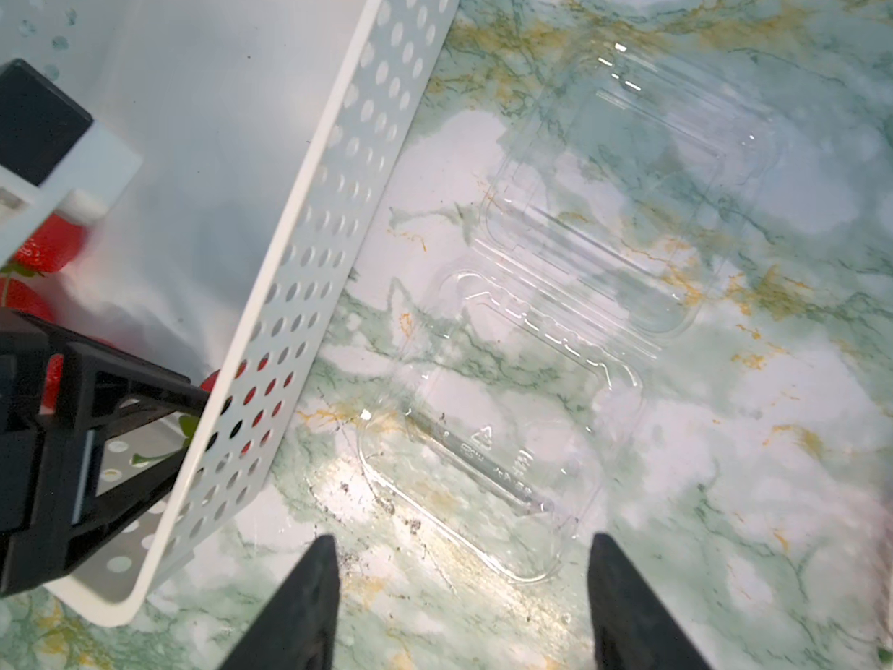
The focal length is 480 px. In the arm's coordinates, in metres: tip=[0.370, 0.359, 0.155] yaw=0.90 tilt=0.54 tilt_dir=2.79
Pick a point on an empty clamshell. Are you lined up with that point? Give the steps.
Empty clamshell: pixel (554, 314)
Where the gripper would land: (505, 413)
Gap right in the picture ≈ 0.024 m
Gap up in the picture ≈ 0.046 m
Picture right, in the arm's axes = (cos(yaw), sin(yaw)) = (cos(0.90), sin(0.90)) = (0.622, 0.783)
Picture up, in the arm's axes = (-sin(yaw), cos(yaw)) = (-0.783, 0.622)
Move = gap right × picture right + gap up × picture up = 0.024 × (0.622, 0.783) + 0.046 × (-0.783, 0.622) = (-0.021, 0.047) m
New position = tip + move = (0.370, 0.359) + (-0.021, 0.047) = (0.349, 0.406) m
Distance to move = √((-0.021)² + 0.047²) = 0.051 m
Lined up (within 0.02 m)? 0.051 ≥ 0.02, so no
